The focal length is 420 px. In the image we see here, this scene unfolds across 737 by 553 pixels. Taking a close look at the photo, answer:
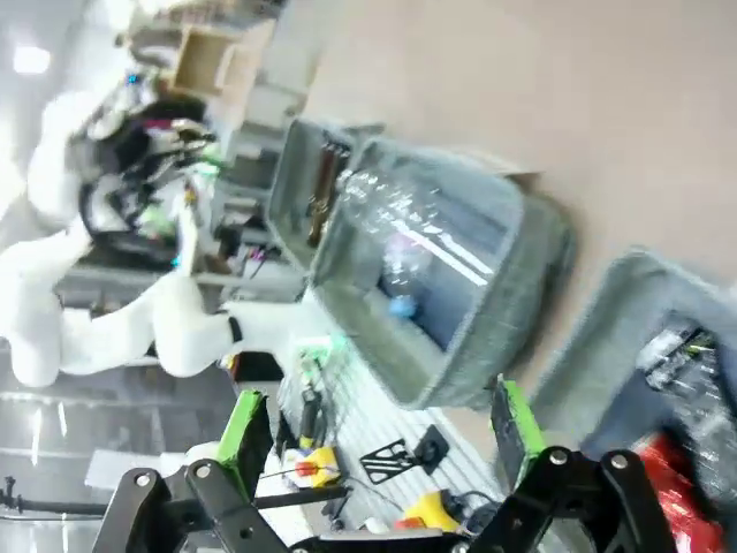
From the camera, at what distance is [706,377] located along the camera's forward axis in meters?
0.212

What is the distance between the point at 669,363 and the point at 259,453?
258 millimetres

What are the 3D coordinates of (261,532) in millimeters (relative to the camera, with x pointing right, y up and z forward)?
(-23, -53, 78)

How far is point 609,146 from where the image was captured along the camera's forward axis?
0.327m

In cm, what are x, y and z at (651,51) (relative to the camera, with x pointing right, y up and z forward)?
(26.3, 21.8, 28.1)

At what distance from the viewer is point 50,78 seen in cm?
286.4

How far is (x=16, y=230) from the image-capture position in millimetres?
2894

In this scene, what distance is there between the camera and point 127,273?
4359 mm

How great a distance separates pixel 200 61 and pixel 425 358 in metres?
2.297

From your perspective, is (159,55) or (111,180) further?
(159,55)

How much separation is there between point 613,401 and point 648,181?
19.1 centimetres

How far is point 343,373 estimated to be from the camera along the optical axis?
3.000ft

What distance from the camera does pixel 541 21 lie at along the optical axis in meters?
0.385

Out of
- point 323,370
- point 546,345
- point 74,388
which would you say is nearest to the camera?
point 546,345

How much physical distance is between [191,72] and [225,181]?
727mm

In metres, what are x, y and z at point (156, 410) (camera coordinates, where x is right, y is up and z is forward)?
(-1.814, -1.062, 3.145)

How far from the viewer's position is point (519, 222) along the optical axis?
303 millimetres

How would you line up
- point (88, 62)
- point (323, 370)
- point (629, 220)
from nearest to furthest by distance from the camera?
point (629, 220), point (323, 370), point (88, 62)

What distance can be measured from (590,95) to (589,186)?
9.5 centimetres

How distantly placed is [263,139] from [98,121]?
245.4 centimetres

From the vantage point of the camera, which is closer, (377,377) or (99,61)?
(377,377)

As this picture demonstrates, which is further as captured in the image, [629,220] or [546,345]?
[546,345]

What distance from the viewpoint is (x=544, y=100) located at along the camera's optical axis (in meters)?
0.389
